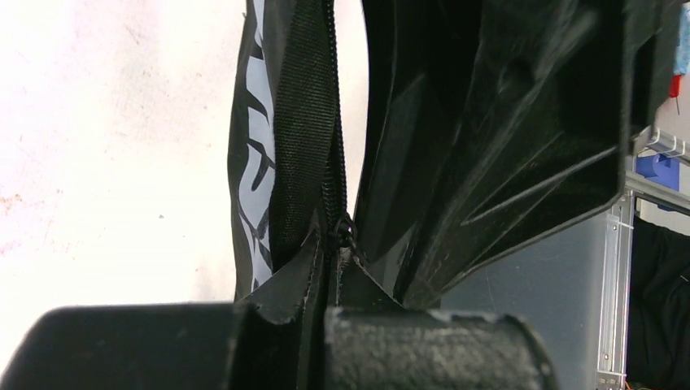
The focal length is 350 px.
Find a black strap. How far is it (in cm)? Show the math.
Pixel: (305, 114)
Endpoints: (274, 133), (331, 138)
Size in the image = √((331 − 274)² + (138 − 133)²) = 57 px
Real size ≈ 1.9 cm
Depth = focal length × real size ÷ size in the image = 350 × 1.9 ÷ 57 = 11.7 cm
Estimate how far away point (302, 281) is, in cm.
9.2
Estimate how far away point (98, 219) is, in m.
0.35
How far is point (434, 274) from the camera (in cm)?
11.6
